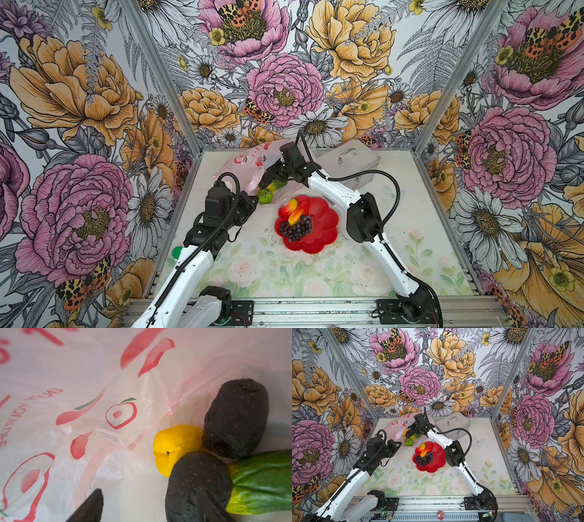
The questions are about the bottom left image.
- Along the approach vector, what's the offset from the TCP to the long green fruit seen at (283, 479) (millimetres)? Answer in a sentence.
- The forward offset of the long green fruit seen at (283, 479) from the gripper's fingertips along the approach axis is 14 millimetres.
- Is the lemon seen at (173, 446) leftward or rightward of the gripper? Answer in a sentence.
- For alignment with the lemon seen at (173, 446), the direction of travel is right.
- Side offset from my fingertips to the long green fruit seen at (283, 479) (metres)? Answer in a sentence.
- The arm's lateral step to align the jaws with the long green fruit seen at (283, 479) is 0.108 metres to the right.
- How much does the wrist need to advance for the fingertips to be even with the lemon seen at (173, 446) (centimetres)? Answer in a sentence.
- Moving straight along its axis, the tool tip reaches the level of the lemon seen at (173, 446) after 7.6 centimetres.
